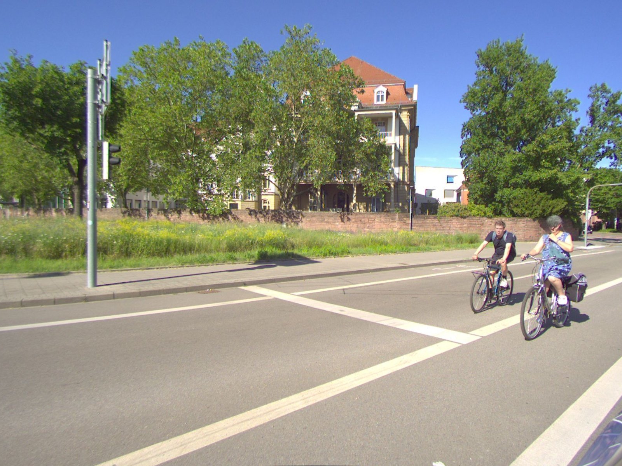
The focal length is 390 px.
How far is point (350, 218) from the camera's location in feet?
119

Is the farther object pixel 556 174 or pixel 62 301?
pixel 556 174

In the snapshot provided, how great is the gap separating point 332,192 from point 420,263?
35233mm

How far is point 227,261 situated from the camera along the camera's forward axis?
1292 cm

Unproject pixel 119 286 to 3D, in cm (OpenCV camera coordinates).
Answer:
(-423, 115, 859)

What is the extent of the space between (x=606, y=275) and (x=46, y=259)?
16999 mm

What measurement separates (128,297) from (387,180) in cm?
3968

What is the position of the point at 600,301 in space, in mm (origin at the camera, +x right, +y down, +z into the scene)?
(5994, 1358, 7924)

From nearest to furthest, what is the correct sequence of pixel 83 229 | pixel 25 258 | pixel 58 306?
pixel 58 306 < pixel 25 258 < pixel 83 229

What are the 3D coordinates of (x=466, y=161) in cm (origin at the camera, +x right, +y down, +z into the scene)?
(2763, -1223, 6793)

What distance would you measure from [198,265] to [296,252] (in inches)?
170

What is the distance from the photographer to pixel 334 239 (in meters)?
19.0

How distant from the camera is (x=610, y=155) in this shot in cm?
3583

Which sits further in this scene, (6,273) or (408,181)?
(408,181)

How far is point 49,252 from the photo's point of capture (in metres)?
11.3

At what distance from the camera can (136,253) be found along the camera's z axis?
12.7 meters

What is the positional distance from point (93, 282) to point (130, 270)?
7.72 feet

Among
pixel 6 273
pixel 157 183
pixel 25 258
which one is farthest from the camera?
pixel 157 183

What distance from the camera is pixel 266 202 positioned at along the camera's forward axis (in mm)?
76625

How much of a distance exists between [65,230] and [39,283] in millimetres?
3507

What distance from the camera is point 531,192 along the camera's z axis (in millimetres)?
36966

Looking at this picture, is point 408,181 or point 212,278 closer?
point 212,278

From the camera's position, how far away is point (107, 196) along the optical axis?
67269mm
